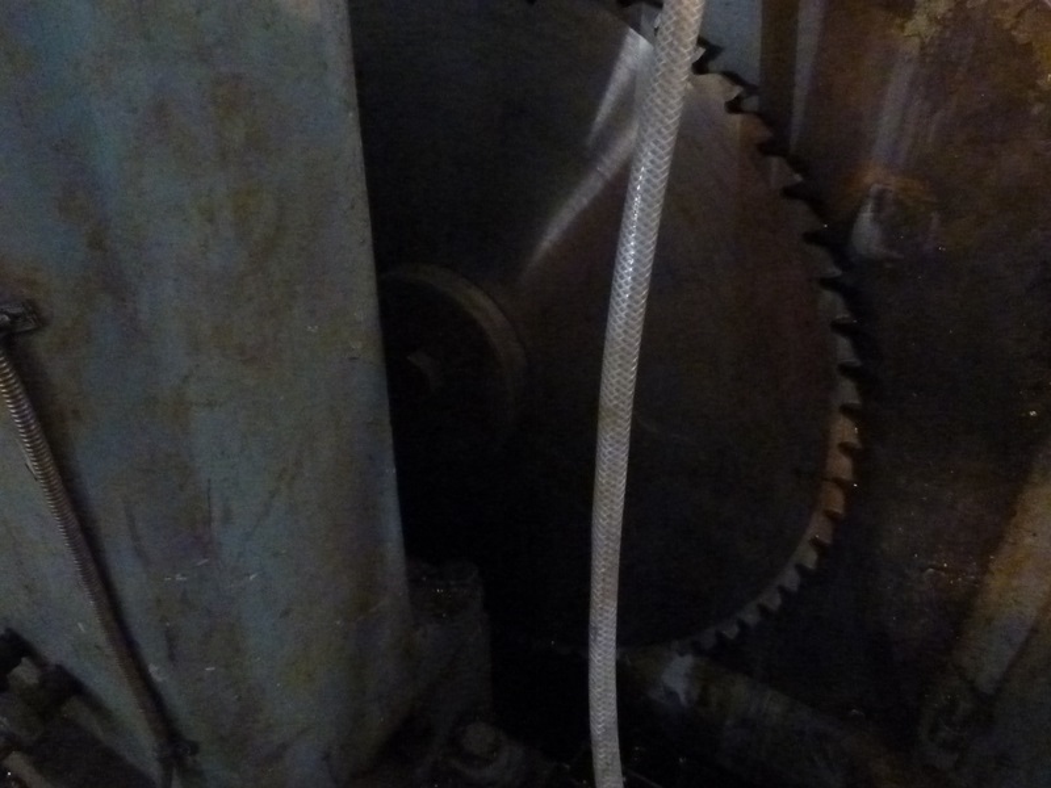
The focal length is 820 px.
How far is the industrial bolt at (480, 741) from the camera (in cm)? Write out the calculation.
Endpoints: (459, 741), (501, 741)
Real span ≈ 3.6 cm
Apparent span = 501 − 459 = 42 px
Distance from the camera = focal length × real span ÷ apparent span = 820 × 3.6 ÷ 42 = 70.3 cm
